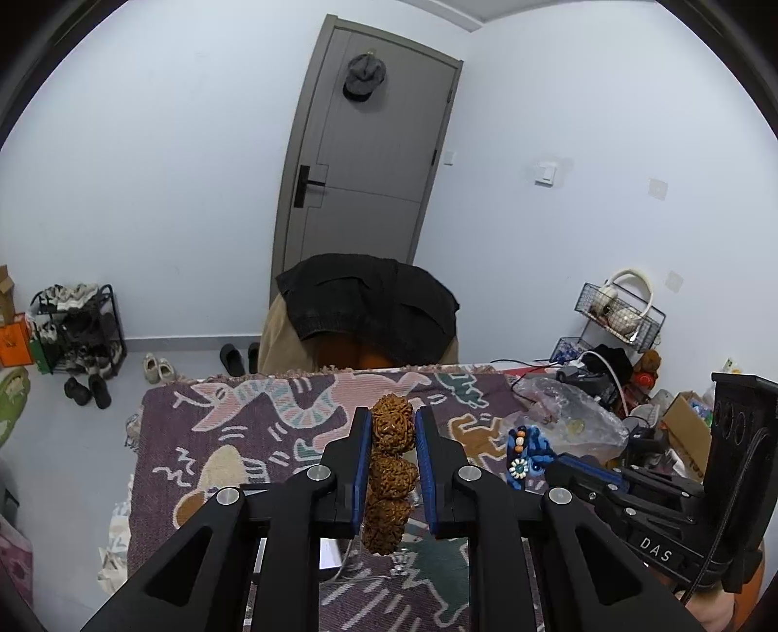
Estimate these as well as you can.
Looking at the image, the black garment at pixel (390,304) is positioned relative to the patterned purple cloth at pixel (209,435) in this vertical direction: up.
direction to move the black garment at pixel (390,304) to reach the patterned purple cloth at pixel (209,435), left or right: left
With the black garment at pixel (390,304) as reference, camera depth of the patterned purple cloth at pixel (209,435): closer.
